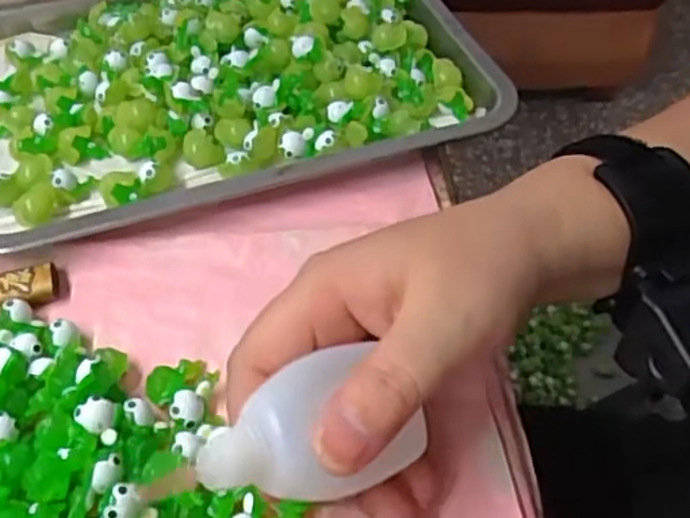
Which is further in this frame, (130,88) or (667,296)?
(130,88)

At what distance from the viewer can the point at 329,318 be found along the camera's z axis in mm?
269

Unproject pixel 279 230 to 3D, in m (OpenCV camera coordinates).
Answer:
(-0.033, -0.015, 0.385)

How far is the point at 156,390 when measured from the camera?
32.6cm

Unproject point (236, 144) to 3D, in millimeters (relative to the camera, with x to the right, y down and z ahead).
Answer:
(-60, -64, 418)

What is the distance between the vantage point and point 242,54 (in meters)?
0.435

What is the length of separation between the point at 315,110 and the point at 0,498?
24.9 cm

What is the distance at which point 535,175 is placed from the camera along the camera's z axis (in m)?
0.320

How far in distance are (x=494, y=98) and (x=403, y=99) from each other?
51 millimetres

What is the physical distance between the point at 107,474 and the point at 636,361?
0.657 feet

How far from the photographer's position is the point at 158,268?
14.65 inches

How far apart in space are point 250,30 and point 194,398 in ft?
0.781

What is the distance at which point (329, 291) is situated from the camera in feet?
0.878

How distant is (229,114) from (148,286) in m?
0.110

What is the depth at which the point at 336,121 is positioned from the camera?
1.407ft

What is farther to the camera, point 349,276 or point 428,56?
point 428,56

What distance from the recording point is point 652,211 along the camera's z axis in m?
0.308

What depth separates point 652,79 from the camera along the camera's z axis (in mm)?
1566

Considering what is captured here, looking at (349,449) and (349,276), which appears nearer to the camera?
(349,449)

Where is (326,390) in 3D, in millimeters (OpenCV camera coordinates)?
(-6, 41, 256)

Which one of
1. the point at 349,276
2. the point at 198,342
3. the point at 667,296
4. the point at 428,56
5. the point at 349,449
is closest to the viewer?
the point at 349,449

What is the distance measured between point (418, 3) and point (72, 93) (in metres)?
0.227

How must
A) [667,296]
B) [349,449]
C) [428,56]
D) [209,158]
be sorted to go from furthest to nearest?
[428,56] → [209,158] → [667,296] → [349,449]
